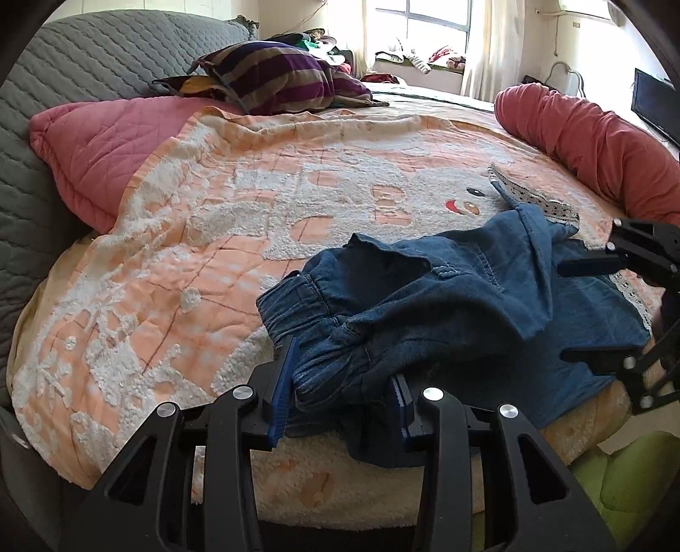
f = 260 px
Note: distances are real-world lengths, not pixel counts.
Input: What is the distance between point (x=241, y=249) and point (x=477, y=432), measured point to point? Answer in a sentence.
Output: The segment joining point (x=241, y=249) and point (x=477, y=432) has a length of 0.257 meters.
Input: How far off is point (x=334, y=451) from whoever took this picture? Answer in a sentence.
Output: In this image, the depth of point (x=334, y=451) is roughly 0.130 meters.
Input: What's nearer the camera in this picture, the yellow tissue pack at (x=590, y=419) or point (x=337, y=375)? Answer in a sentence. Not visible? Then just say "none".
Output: none
